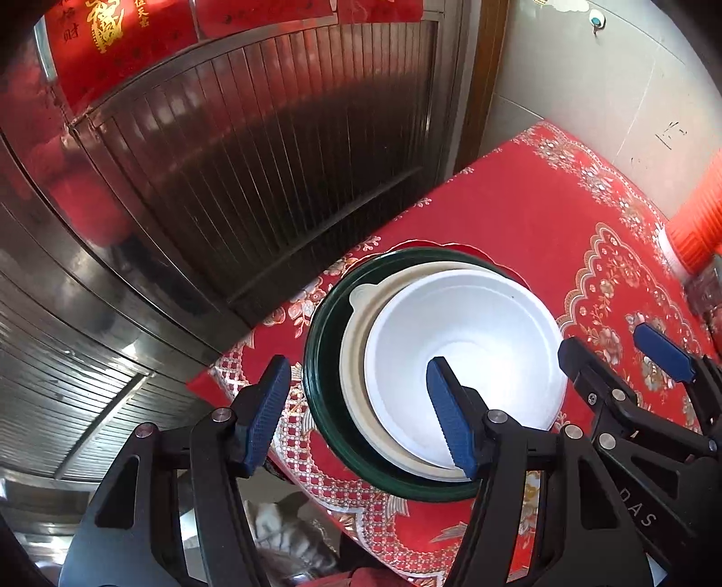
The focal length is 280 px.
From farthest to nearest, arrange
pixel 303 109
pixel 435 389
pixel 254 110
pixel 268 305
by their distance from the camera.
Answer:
pixel 268 305 > pixel 303 109 > pixel 254 110 > pixel 435 389

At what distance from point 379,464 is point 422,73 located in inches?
25.44

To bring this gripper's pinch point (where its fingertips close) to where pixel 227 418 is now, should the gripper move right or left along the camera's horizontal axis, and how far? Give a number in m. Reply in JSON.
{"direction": "left", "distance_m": 0.040}

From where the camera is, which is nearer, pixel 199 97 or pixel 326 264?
pixel 199 97

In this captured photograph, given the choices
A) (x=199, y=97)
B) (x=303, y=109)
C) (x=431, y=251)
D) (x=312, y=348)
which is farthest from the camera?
(x=303, y=109)

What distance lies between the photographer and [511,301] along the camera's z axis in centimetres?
17.6

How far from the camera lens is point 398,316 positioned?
0.581ft

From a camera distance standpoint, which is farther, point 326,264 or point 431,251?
point 326,264

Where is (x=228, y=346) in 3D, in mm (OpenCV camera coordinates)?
(-303, 118, 595)

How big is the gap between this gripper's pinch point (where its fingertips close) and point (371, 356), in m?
0.031

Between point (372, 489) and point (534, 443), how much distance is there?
0.554 feet

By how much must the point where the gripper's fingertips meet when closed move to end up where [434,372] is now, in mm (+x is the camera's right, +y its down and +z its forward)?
(32, -4, -23)

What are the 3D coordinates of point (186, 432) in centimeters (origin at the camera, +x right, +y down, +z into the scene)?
(-5.7, 4.5, 7.1)

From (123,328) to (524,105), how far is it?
1011 millimetres

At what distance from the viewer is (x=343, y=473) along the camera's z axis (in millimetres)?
193

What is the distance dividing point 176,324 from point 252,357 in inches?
11.73

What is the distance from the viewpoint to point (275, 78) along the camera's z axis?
28.0cm

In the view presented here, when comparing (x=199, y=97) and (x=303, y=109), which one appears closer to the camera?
(x=199, y=97)

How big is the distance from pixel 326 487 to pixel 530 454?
0.184 m

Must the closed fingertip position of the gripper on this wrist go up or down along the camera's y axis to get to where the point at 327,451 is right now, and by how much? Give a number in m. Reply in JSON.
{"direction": "down", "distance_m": 0.093}

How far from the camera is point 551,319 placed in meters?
0.157

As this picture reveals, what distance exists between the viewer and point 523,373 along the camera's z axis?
0.165m

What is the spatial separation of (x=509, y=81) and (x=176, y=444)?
0.873 metres

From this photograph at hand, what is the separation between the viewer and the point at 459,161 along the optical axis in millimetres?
733

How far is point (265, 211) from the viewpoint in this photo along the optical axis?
1.460 ft

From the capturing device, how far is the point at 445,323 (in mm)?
194

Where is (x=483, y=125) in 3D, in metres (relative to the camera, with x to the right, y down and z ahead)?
(0.370, -0.499, 0.646)
